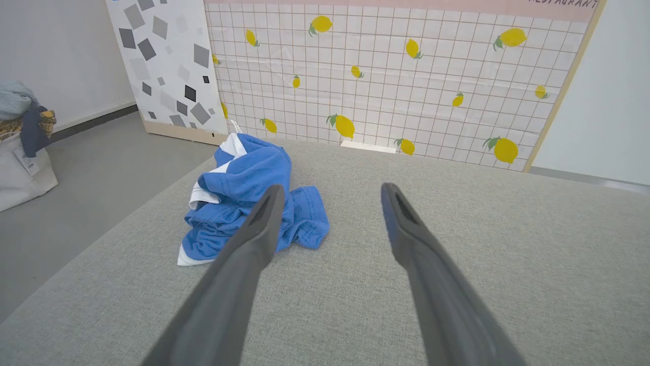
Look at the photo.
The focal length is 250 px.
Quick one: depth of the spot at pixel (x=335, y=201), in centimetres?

33.7

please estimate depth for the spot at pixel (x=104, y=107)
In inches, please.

59.4

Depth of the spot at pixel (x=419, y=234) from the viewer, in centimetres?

8.1

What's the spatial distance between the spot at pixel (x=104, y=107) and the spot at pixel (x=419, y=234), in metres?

2.038

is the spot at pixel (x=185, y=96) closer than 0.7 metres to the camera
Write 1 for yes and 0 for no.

0

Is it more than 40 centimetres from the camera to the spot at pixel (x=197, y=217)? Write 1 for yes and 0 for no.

0

